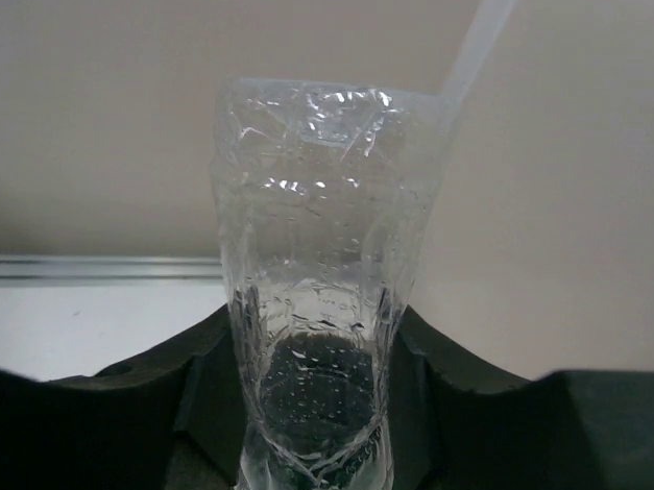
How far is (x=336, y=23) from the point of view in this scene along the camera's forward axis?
1.676 feet

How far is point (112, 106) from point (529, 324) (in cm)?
61.4

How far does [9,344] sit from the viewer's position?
521 millimetres

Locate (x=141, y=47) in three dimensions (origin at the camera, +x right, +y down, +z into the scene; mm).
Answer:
(-217, -231, 478)

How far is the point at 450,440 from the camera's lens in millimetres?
55

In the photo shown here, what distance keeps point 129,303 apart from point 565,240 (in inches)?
23.94

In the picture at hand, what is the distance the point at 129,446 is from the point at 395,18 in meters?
0.58

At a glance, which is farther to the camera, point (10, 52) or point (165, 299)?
point (165, 299)

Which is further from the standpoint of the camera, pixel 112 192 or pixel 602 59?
pixel 112 192

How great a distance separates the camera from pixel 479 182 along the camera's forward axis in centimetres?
56.4

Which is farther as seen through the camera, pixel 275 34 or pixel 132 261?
pixel 132 261

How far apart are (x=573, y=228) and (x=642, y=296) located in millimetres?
104

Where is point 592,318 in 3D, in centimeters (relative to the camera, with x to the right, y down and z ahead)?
(32.5, 9.0, 48.8)

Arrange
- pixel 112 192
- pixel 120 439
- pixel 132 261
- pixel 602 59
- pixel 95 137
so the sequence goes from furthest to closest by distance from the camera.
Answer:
pixel 132 261, pixel 112 192, pixel 95 137, pixel 602 59, pixel 120 439

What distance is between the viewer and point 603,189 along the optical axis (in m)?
0.46

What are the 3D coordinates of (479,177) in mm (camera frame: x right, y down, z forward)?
(212, -94, 563)

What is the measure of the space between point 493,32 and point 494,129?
0.12 meters

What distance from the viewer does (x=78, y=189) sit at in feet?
1.93

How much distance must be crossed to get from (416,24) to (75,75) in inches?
16.88

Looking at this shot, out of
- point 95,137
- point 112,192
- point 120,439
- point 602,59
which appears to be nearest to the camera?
point 120,439

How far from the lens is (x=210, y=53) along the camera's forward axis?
0.50 m

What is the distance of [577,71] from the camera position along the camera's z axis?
45.2cm

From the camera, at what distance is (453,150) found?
1.971 ft
